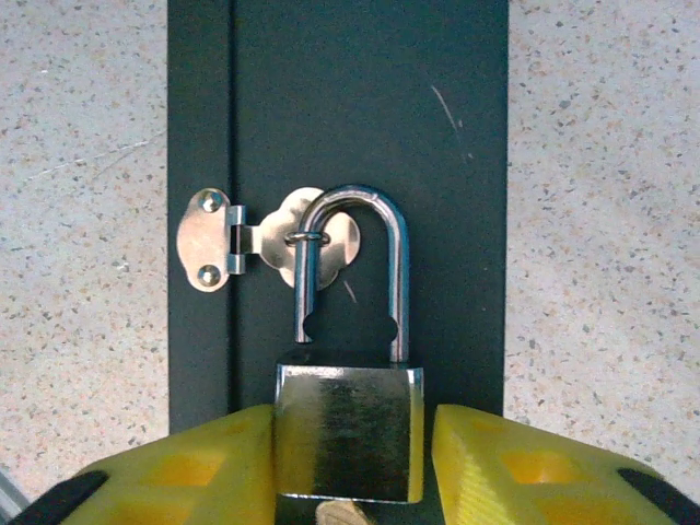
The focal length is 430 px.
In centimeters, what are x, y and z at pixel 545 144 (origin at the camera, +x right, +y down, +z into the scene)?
(9.5, -6.0, 20.8)

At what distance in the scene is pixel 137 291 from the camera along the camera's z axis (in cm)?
23.7

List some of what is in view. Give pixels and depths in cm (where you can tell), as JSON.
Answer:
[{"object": "U-shaped shackle", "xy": [354, 194], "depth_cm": 8.8}, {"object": "dark box", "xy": [459, 142], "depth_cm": 9.2}, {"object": "padlock", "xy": [348, 429], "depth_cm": 7.9}, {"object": "tan stub", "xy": [345, 512]}]

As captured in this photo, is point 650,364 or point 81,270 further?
point 81,270

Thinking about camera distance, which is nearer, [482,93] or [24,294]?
[482,93]

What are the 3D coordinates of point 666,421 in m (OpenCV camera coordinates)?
(0.152, 0.074, 0.204)

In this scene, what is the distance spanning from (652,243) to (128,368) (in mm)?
280

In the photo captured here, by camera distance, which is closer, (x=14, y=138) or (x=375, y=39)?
(x=375, y=39)

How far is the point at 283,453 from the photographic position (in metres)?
0.080

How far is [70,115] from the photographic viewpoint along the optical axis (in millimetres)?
240

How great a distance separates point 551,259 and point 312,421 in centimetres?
17.0

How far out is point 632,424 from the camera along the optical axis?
206 millimetres

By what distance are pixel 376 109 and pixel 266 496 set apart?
0.267 ft

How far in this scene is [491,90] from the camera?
3.58 inches

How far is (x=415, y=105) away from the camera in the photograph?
0.093 meters

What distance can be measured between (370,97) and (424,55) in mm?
15

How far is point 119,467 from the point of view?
65 millimetres

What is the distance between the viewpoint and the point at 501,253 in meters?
0.092
